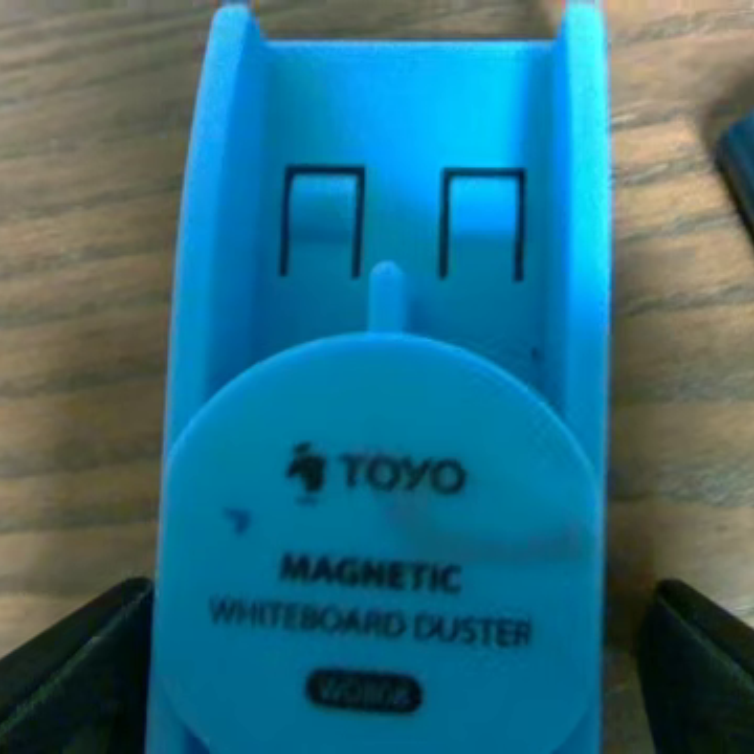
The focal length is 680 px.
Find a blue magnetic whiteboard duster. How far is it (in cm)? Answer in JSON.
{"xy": [378, 627], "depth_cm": 7.4}
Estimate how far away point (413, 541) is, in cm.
7.4
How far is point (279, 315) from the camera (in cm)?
9.3
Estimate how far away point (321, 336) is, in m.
0.094
